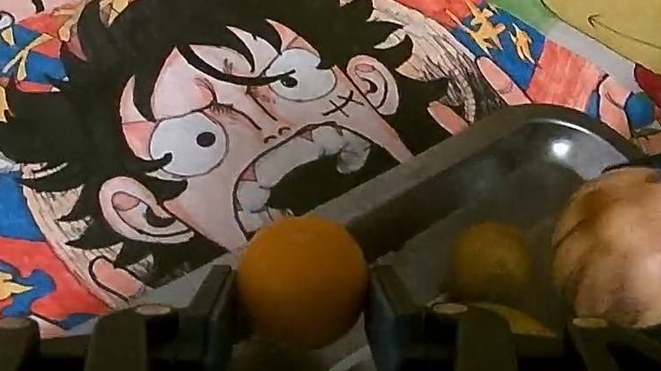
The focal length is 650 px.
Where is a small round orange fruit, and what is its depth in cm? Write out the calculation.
Pixel: (302, 270)
Edge pixels: (285, 343), (318, 217)
Apparent size = √((318 − 285)² + (343 − 217)²) = 130 px
Actual size ≈ 3.2 cm
Distance = focal length × actual size ÷ apparent size = 650 × 3.2 ÷ 130 = 16.0 cm
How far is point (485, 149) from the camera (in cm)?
23.1
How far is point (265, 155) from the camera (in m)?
0.233
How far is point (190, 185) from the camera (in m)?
0.221
